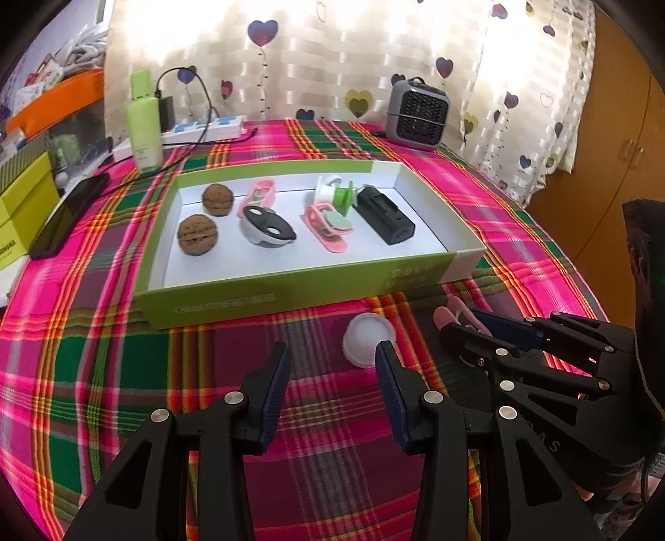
Is pixel 454,96 more than 25 centimeters from where the picture was taken?
A. No B. Yes
Answer:
B.
Estimate how far from the lens pixel 195,151 is.
A. 14.3 centimeters B. 31.3 centimeters
Answer:
B.
What depth does the camera see pixel 196,418 at?
A. 6.8 centimeters B. 14.6 centimeters
Answer:
A.
Which is the closer of the two, pixel 508,294 or pixel 515,393?
A. pixel 508,294 B. pixel 515,393
Answer:
B.
Estimate the camera's range to pixel 296,261.
A. 18.5 centimeters B. 4.6 centimeters C. 9.3 centimeters D. 36.8 centimeters
Answer:
A.
How far does the camera sit from pixel 304,438?
A. 6.2 centimeters B. 3.6 centimeters C. 10.9 centimeters D. 2.0 centimeters
Answer:
C.
Estimate the distance that separates pixel 296,261 and pixel 196,418.
A. 13.3 centimeters B. 27.9 centimeters C. 58.8 centimeters
Answer:
A.
